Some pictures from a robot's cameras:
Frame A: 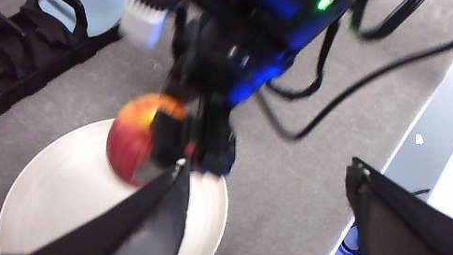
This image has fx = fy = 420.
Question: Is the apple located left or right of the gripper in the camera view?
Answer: left

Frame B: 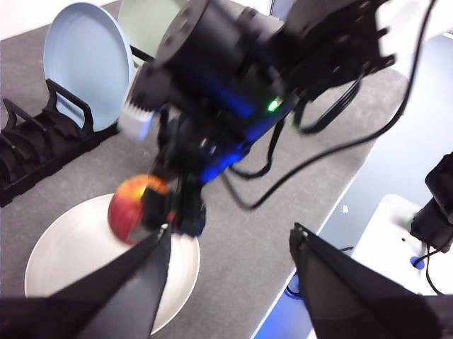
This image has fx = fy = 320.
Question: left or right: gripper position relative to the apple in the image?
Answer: right

